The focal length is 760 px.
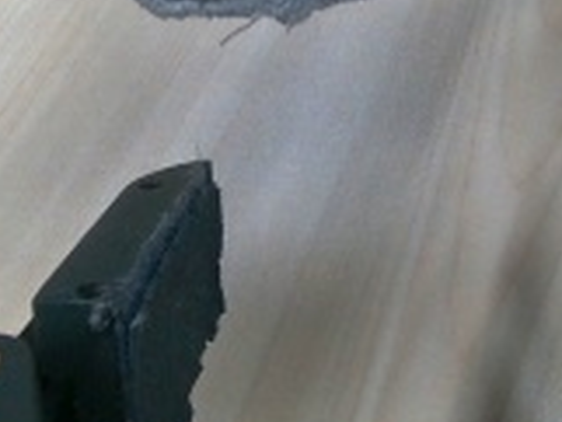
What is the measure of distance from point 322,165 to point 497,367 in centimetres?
6.0

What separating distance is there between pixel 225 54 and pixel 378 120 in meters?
0.045

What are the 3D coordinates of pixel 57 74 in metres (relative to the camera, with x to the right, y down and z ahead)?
(-0.057, -0.035, 0.202)

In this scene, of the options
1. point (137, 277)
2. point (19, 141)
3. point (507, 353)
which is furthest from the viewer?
point (19, 141)

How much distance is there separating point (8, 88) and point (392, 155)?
101 millimetres

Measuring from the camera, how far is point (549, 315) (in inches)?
5.92

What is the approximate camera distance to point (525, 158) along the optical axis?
0.167 meters

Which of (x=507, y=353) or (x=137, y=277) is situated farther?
(x=507, y=353)

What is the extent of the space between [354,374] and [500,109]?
0.071 meters

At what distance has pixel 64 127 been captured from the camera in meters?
0.194

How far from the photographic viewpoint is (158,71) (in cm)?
19.7

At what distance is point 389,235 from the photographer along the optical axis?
165mm

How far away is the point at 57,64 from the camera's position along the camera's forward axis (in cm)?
20.3

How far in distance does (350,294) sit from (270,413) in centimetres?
2.9

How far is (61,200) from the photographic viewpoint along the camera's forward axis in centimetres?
18.4

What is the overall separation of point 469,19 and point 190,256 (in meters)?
0.124

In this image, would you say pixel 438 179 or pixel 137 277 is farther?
pixel 438 179

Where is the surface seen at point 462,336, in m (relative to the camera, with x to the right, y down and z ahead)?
(0.037, 0.025, 0.152)

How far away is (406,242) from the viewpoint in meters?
0.163

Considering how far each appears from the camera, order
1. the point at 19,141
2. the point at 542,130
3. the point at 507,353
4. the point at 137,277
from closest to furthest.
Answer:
the point at 137,277 → the point at 507,353 → the point at 542,130 → the point at 19,141

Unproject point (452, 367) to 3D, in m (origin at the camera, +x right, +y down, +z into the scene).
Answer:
(0.034, 0.031, 0.149)

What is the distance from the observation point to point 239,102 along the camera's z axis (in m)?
0.188
